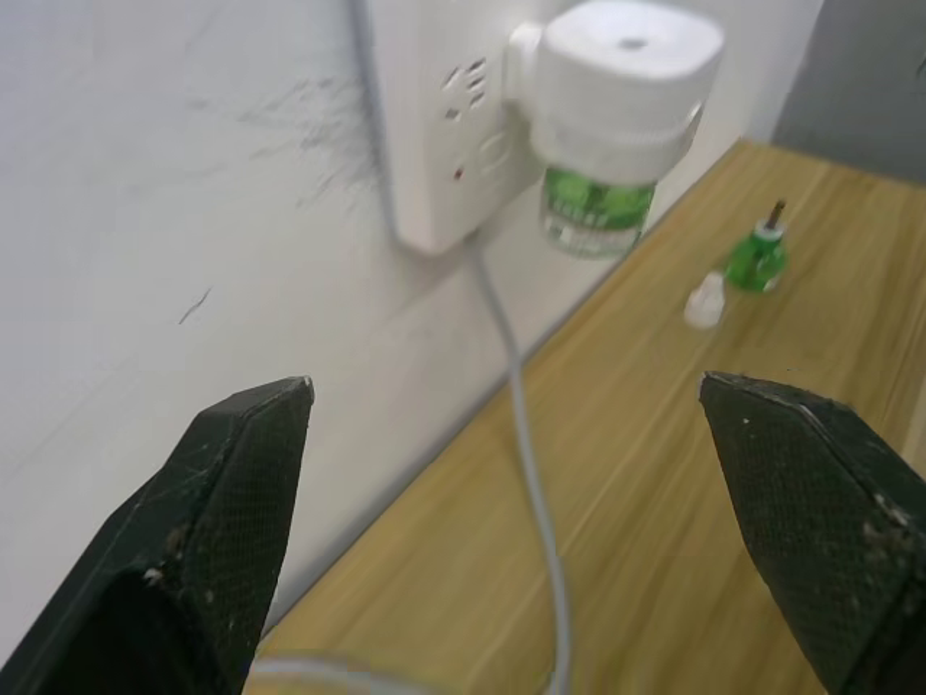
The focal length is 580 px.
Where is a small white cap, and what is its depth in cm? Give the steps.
Position in the image: (705, 301)
Endpoints: (697, 328), (716, 270)
Apparent span = √((716 - 697)² + (328 - 270)²) = 61 px
Physical span ≈ 4.6 cm
Distance from the camera = focal length × physical span / apparent span = 580 × 4.6 / 61 = 43.7 cm
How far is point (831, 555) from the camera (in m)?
0.068
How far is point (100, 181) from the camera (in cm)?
15.3
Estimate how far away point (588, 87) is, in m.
0.186
